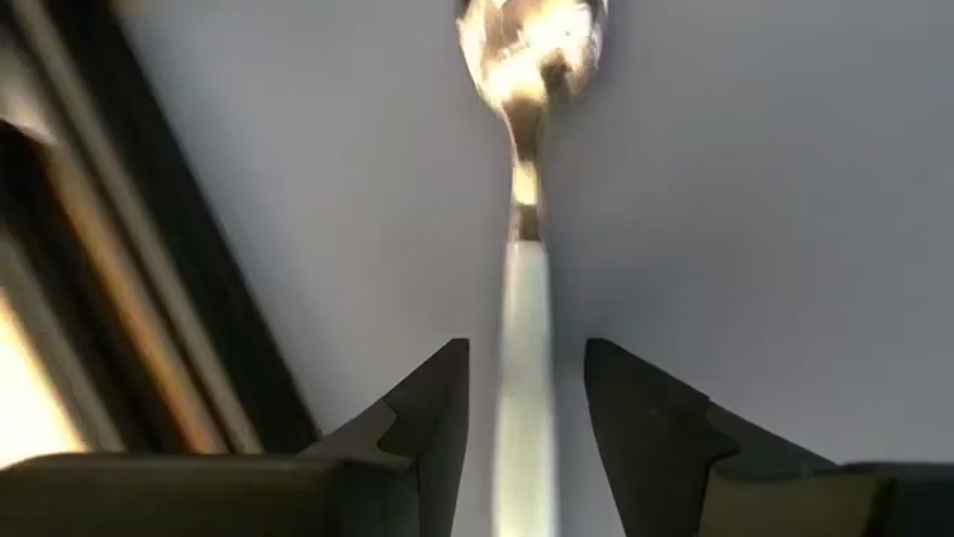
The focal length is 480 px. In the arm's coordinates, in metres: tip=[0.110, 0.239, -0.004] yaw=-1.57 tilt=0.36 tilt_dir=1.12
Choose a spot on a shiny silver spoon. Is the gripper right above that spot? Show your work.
Shiny silver spoon: at (525, 178)
Where the gripper would land: (526, 357)
Gap right in the image: about -0.001 m
Gap up in the image: about 0.040 m
Image right, in the arm's axes = (cos(yaw), sin(yaw)) = (cos(-1.57), sin(-1.57)) = (0.001, -1.000)
Image up, in the arm's axes = (-sin(yaw), cos(yaw)) = (1.000, 0.001)
Move = gap right * image right + gap up * image up = -0.001 * (0.001, -1.000) + 0.040 * (1.000, 0.001) = (0.040, 0.001) m
Target = tip + move = (0.110, 0.239) + (0.040, 0.001) = (0.150, 0.240) m
Distance to move = sqrt(0.040^2 + 0.001^2) = 0.040 m
Lined up (within 0.02 m)? 0.040 >= 0.02, so no
